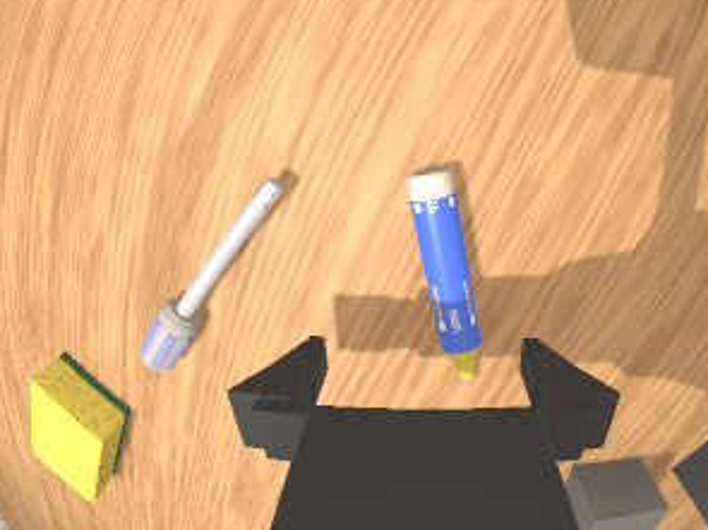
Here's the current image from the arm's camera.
[request] I'd like the distance from the camera to the sponge near (78, 425). (in cm) Round it. Digits only.
[reply] 20
[request] In this picture, how far from the camera is the screwdriver near (181, 315), in cm? Round it. Digits only.
[reply] 18
[request] How far does the camera sit from the cube near (615, 507), in cm? Round it. Digits only.
[reply] 16
